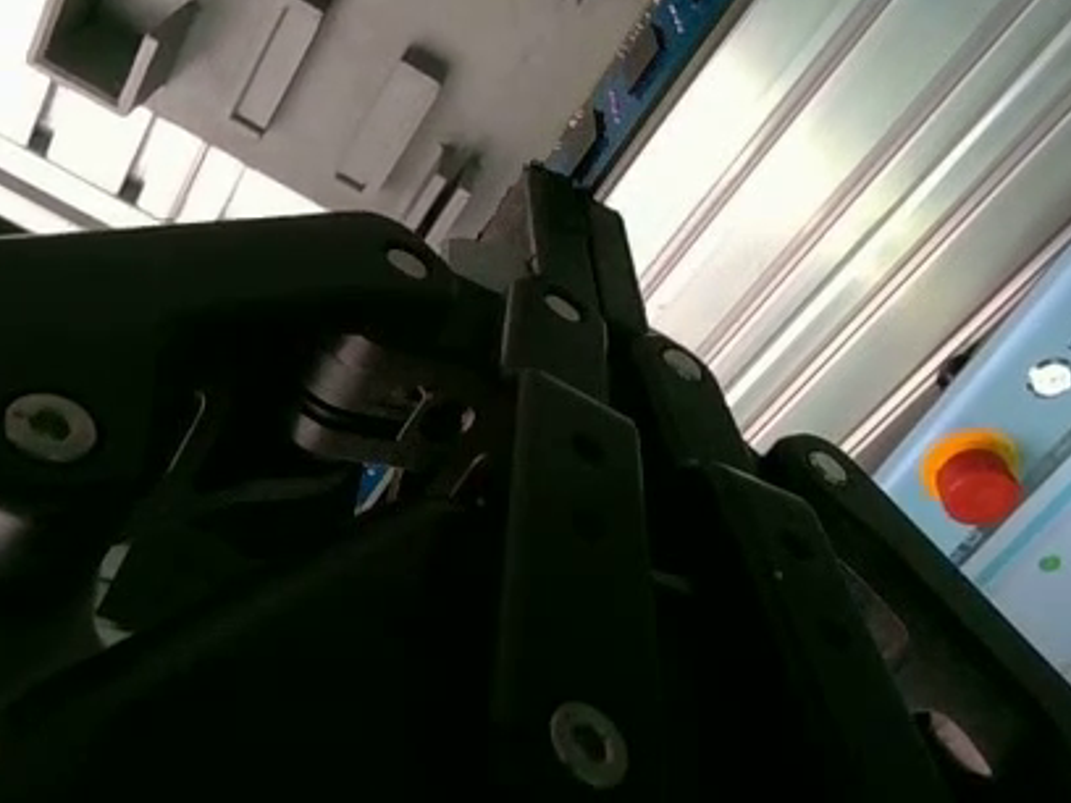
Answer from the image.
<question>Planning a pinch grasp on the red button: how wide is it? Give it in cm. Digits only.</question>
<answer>2.7</answer>
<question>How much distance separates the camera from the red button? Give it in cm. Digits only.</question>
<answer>39.1</answer>
